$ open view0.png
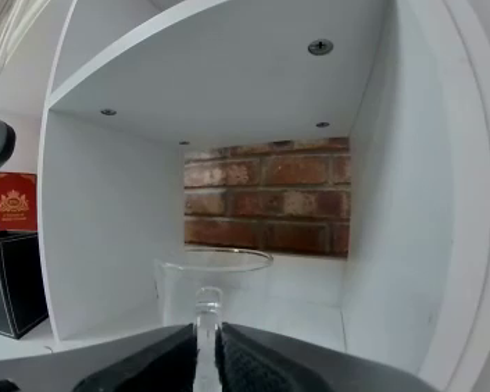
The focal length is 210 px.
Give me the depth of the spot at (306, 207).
Roughly 37.3 centimetres.
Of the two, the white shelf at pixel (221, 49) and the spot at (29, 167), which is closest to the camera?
The white shelf at pixel (221, 49).
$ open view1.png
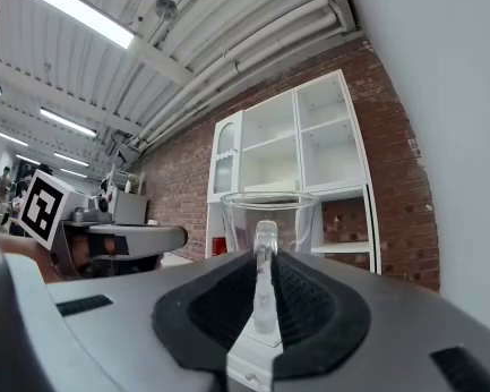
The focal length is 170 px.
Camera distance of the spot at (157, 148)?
Roughly 322.4 centimetres.
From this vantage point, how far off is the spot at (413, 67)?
Roughly 38.3 centimetres.
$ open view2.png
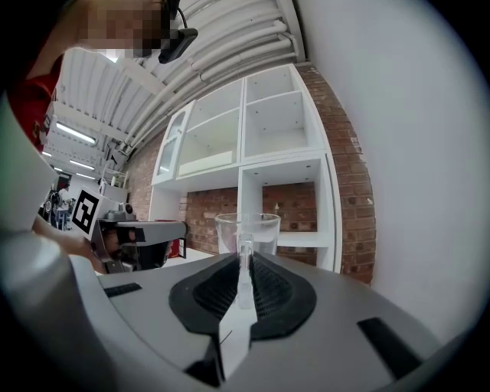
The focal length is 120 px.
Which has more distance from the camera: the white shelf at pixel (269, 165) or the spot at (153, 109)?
The spot at (153, 109).
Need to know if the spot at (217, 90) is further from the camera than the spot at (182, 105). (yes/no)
No.
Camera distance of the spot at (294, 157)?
Roughly 33.2 centimetres.
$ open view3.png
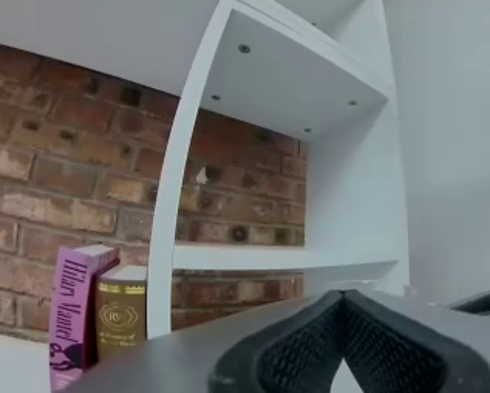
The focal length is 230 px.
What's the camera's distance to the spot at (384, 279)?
Roughly 26.6 centimetres.
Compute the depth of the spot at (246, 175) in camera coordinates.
Roughly 53.7 centimetres.
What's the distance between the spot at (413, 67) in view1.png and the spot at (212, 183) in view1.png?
Roughly 133.6 centimetres.
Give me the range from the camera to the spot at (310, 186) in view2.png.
Roughly 57.9 centimetres.
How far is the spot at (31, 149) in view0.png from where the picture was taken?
Roughly 54.9 centimetres.
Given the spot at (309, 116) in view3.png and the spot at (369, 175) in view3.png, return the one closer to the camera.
The spot at (369, 175) in view3.png.
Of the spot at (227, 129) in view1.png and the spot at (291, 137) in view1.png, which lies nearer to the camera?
The spot at (291, 137) in view1.png.
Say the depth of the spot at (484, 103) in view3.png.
Roughly 35.8 centimetres.
